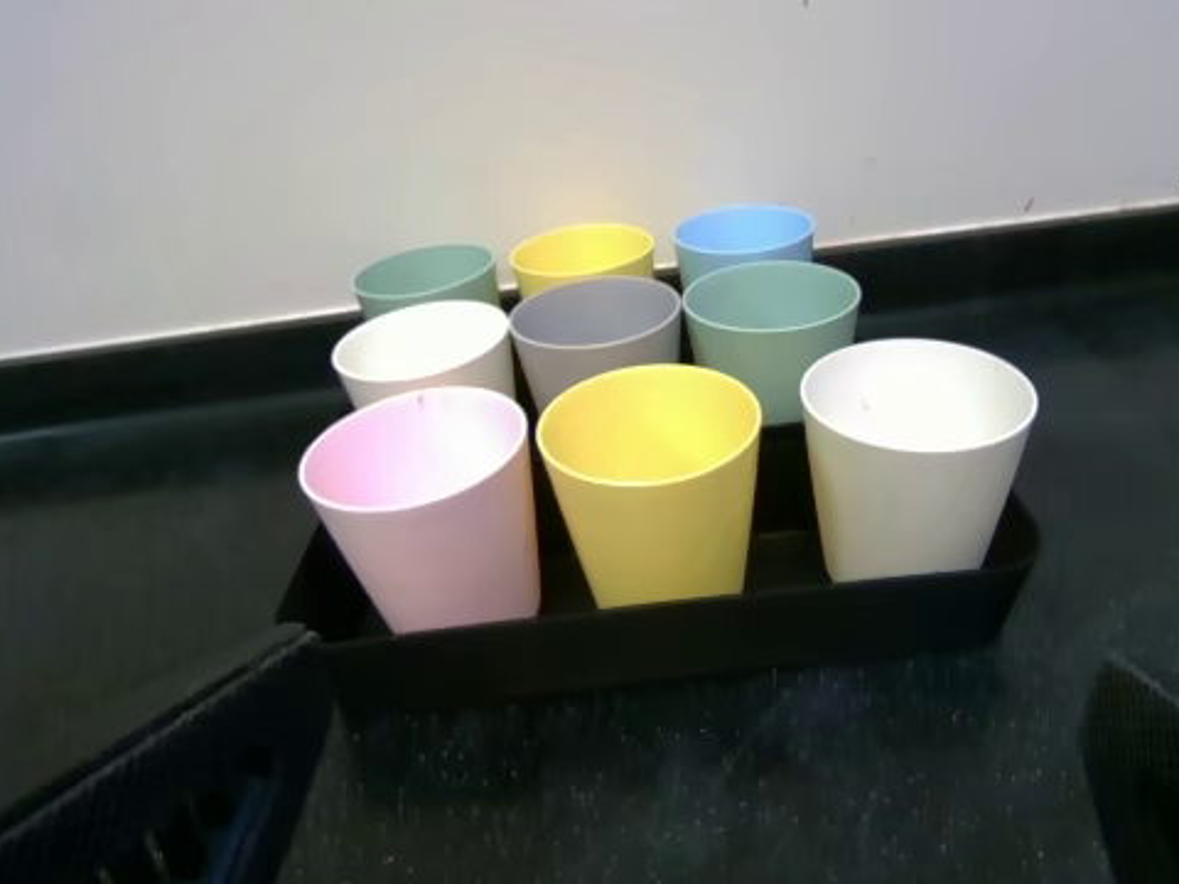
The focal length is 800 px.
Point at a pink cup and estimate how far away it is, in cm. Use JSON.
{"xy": [421, 470], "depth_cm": 29.3}
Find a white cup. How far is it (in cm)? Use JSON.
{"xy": [917, 406], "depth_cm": 28.6}
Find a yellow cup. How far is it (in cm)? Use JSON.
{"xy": [649, 430], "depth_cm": 29.4}
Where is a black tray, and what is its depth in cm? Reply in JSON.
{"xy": [804, 617], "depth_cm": 26.8}
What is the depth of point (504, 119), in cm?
42.7
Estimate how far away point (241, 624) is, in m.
0.327
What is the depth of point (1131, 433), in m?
0.381
